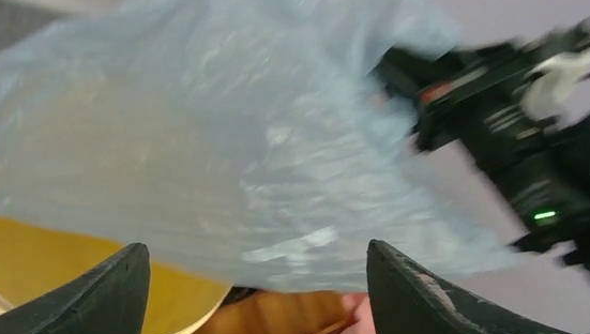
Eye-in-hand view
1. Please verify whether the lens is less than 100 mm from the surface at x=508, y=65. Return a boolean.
false
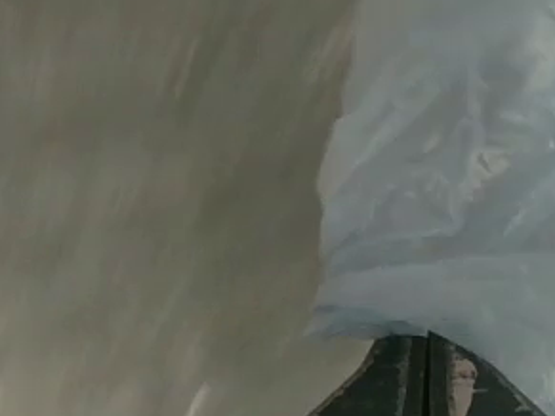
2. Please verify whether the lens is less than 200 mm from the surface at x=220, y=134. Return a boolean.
false
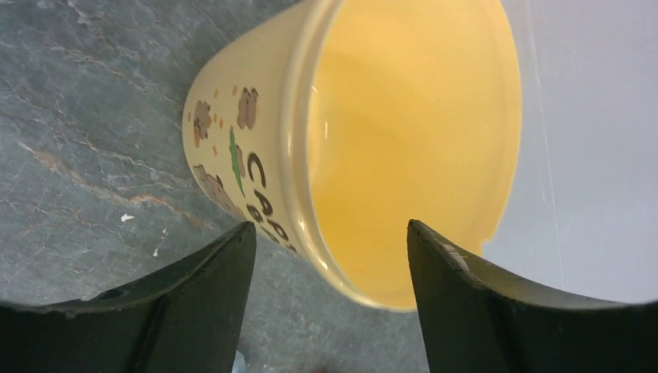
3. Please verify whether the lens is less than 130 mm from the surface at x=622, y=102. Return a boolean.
false
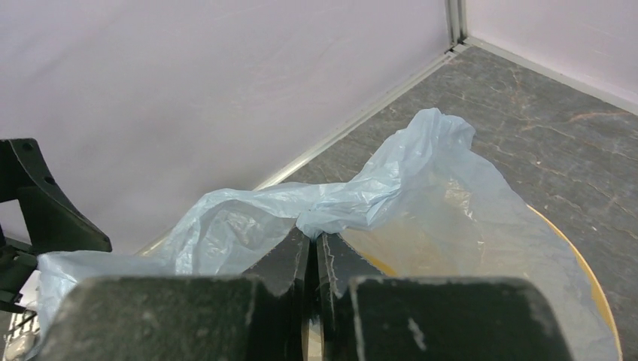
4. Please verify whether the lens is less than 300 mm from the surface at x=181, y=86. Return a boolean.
false
